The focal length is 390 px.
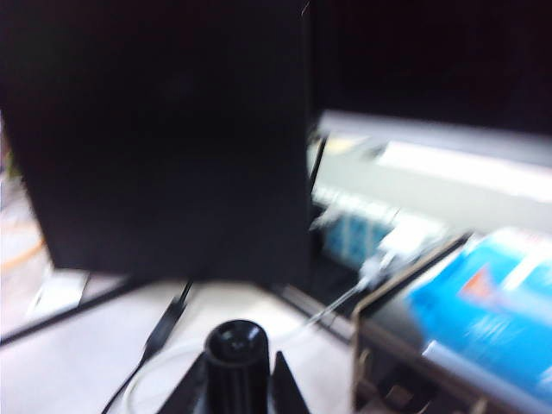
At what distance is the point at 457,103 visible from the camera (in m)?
0.29

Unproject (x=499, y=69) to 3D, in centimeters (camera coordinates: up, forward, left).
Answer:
(9.2, 26.6, -14.8)

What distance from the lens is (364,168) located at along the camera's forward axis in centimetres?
57.7

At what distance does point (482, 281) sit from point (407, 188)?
26.4cm

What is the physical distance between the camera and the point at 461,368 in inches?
10.60

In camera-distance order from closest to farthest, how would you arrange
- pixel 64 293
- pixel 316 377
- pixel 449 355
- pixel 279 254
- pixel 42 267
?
pixel 449 355
pixel 316 377
pixel 279 254
pixel 64 293
pixel 42 267

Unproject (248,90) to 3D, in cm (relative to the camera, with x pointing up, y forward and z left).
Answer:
(10.8, 36.9, 3.0)

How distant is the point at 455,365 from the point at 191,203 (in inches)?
11.97

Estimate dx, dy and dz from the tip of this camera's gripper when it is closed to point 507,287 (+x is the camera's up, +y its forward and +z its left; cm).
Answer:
(-1.9, 17.5, -16.4)

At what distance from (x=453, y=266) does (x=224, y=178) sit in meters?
0.24

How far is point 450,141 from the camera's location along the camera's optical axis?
303 mm

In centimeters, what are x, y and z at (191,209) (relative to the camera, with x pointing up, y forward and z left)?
(-0.4, 45.0, 10.3)

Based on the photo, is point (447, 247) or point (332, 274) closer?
point (447, 247)

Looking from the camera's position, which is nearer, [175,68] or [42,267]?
[175,68]

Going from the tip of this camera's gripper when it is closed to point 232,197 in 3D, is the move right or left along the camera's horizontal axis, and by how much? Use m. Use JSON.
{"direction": "left", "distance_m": 0.045}

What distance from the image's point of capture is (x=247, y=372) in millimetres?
84

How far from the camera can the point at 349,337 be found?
0.46 metres

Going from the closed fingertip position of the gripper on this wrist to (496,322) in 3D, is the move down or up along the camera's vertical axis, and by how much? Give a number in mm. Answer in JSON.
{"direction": "down", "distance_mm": 37}

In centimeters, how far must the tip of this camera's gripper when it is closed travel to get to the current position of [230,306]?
45.1

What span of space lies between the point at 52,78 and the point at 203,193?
0.19 m

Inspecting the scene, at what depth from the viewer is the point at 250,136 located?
392 mm

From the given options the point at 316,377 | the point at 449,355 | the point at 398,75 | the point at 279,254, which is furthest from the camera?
the point at 279,254

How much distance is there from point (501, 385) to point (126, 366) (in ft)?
1.23

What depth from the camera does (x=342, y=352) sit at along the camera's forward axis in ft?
1.46

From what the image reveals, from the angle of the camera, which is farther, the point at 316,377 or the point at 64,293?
the point at 64,293

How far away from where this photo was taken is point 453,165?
0.50 meters

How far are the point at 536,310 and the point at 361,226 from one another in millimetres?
323
